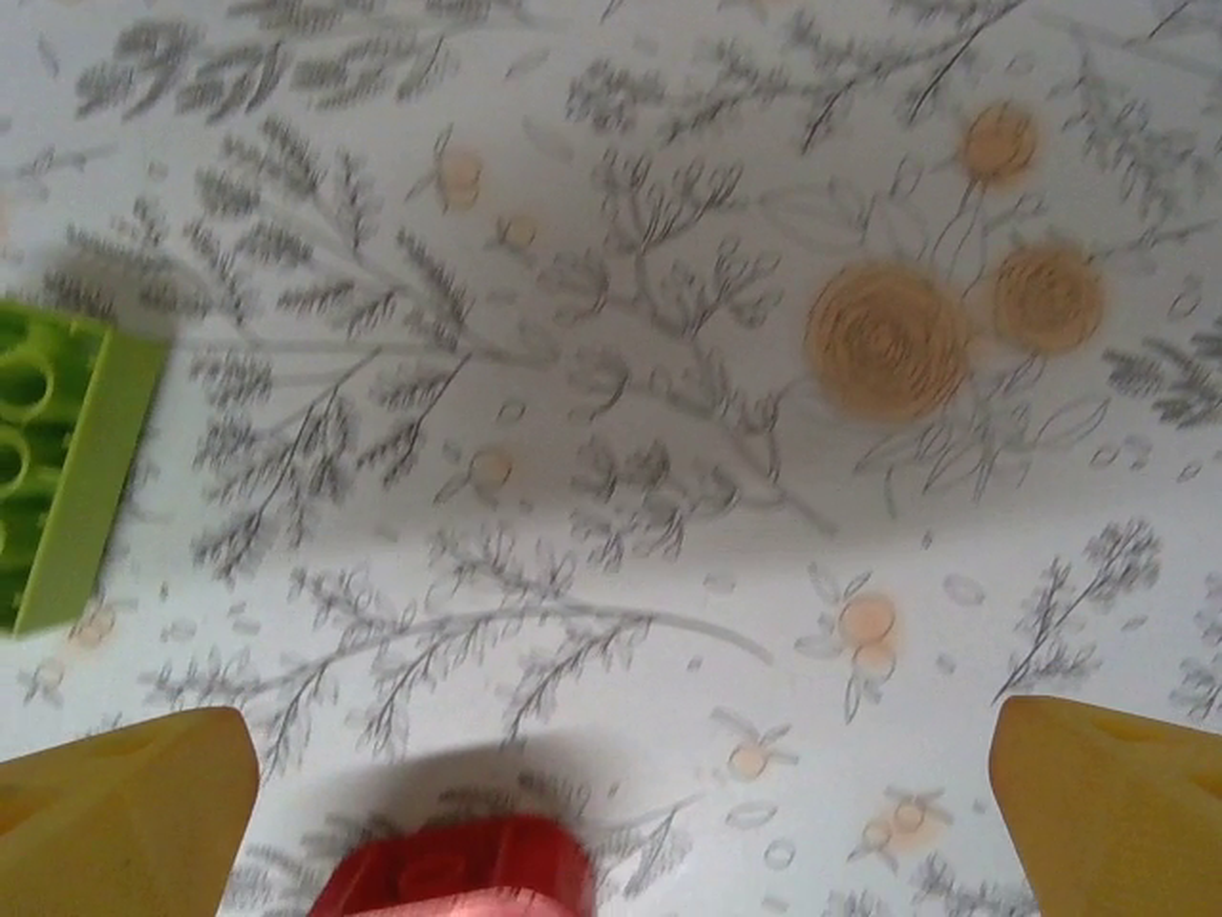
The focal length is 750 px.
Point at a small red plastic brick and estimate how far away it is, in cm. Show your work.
Location: (461, 870)
Endpoints: (340, 865), (590, 865)
Size in pixels = 590 - 340 = 250 px
True size ≈ 5.4 cm
Distance = focal length * true size / size in pixels = 750 * 5.4 / 250 = 16.2 cm
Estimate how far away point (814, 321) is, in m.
0.175
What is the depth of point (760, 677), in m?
0.172
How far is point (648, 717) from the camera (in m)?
0.170
